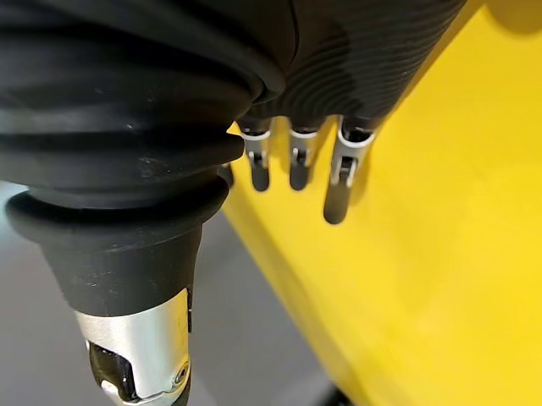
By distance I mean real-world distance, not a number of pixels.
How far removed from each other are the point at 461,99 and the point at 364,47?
0.167 ft

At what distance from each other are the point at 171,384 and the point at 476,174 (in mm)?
135

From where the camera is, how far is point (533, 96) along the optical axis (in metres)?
0.08

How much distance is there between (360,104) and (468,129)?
0.135 ft

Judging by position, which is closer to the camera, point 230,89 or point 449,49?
point 230,89

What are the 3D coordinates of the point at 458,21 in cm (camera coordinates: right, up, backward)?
(6.7, 6.6, -8.6)

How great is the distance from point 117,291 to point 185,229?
0.02 m

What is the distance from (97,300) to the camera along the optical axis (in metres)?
0.07

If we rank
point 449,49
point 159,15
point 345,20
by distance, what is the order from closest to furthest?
point 159,15 < point 345,20 < point 449,49

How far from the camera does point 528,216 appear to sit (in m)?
0.09

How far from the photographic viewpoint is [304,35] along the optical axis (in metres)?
0.06

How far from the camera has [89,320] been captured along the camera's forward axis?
0.07 meters

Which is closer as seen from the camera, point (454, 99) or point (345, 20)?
point (345, 20)

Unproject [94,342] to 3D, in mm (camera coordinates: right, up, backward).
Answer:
(-47, -36, -71)

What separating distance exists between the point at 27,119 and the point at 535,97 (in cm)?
12.9

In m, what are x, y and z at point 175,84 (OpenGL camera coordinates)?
(-0.015, 0.022, -0.044)

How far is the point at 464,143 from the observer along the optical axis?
0.323 ft

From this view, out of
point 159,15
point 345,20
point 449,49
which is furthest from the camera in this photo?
point 449,49

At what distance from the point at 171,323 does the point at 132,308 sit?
1.4 cm

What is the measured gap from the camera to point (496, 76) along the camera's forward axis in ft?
0.27

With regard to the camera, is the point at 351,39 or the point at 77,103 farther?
the point at 351,39

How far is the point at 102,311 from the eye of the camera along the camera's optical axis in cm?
6.6

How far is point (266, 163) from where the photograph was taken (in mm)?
177
